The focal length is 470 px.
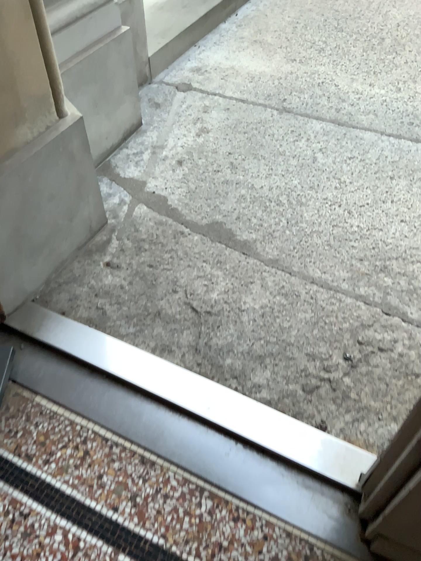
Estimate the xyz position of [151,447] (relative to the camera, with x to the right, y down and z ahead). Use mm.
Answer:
(-160, 474, 1288)

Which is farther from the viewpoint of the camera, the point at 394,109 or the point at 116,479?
the point at 394,109

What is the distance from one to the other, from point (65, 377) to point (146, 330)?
293mm

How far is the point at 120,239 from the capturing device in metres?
1.87

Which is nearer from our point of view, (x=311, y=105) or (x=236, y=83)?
(x=311, y=105)

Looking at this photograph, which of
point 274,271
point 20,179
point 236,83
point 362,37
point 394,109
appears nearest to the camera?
point 20,179

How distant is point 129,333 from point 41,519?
589mm

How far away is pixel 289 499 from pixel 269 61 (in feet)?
8.51

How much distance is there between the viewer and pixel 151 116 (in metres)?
2.52

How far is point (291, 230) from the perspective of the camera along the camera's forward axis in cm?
190

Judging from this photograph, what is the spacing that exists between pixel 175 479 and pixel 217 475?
11cm

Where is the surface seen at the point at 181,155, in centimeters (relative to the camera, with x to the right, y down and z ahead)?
(-13, -57, 226)

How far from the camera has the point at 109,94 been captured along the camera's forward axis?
6.77 feet

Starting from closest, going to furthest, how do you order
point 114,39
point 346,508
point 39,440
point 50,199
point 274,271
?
1. point 346,508
2. point 39,440
3. point 50,199
4. point 274,271
5. point 114,39

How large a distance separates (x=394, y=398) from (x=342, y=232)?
2.42 ft

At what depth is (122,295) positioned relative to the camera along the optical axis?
65.6 inches

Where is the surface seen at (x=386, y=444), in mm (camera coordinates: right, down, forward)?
(382, 369, 1015)

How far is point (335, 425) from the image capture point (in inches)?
52.3

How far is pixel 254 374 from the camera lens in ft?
4.72

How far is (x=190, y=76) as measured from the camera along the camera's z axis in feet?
9.26

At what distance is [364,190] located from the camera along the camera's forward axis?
2.06m

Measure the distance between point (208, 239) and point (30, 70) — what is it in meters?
0.86

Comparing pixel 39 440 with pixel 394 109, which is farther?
pixel 394 109
